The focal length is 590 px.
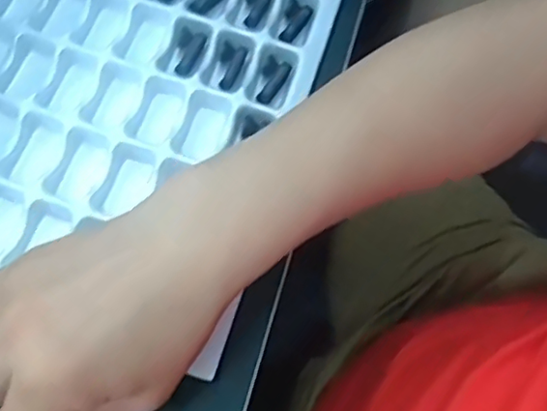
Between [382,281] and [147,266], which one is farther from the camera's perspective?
[382,281]

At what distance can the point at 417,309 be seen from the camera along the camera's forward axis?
52.8 cm

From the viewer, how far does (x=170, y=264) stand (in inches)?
9.81

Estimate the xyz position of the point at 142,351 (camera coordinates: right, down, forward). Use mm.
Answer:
(-55, 60, 247)

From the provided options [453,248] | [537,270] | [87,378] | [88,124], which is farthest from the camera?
[453,248]

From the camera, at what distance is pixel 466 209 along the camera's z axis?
1.918ft

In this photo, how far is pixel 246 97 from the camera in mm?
374

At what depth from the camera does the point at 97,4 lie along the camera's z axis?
15.36 inches

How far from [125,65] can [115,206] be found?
9.5cm

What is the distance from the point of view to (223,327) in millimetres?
323

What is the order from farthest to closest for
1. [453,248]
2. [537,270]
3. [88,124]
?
1. [453,248]
2. [537,270]
3. [88,124]

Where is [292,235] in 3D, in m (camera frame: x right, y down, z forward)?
(0.008, 0.013, 0.279)

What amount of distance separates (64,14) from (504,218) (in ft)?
1.458

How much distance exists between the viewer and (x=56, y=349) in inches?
9.08

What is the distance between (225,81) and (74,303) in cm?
19.6

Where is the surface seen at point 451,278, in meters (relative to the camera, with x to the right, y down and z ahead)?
(0.152, 0.061, 0.536)

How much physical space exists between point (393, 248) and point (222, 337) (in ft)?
1.031

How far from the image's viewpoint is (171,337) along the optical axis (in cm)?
25.2

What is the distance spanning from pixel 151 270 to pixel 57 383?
56 millimetres

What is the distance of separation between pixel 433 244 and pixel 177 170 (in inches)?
12.57

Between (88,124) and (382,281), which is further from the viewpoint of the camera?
(382,281)

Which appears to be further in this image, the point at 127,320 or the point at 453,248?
the point at 453,248

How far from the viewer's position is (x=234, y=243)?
0.846ft
